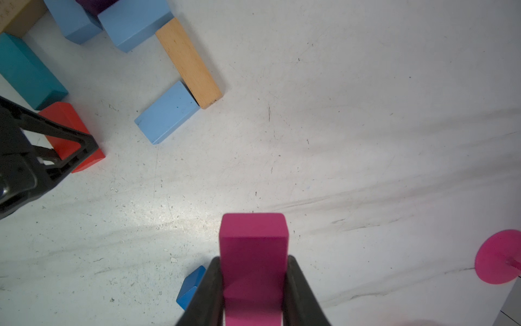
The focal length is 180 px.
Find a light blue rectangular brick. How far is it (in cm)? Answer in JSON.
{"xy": [176, 106], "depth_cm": 17.9}
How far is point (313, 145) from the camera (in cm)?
20.7
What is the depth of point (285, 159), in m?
0.21
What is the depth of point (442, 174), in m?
0.22
